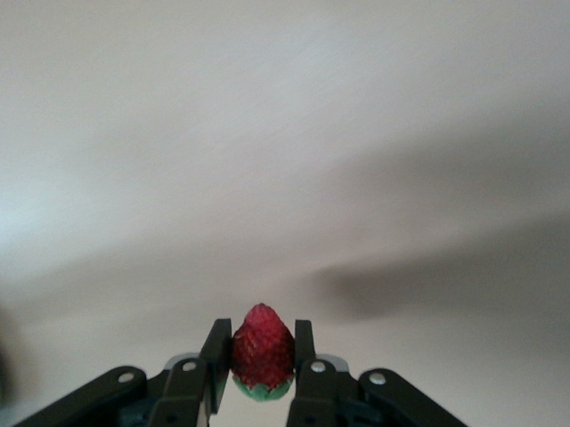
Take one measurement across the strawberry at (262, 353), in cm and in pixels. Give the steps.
Physical size ≈ 3.9 cm
Edges: (261, 400), (264, 304)
Apparent size = √((264 − 261)² + (400 − 304)²) = 96 px
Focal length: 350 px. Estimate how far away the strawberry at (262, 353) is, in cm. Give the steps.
Depth = focal length × physical size ÷ apparent size = 350 × 3.9 ÷ 96 = 14.2 cm
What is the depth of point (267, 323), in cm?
14.8
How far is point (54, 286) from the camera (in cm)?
30.0
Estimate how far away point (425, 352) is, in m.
0.219
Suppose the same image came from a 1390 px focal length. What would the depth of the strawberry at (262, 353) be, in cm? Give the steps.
Depth = focal length × physical size ÷ apparent size = 1390 × 3.9 ÷ 96 = 56.5 cm
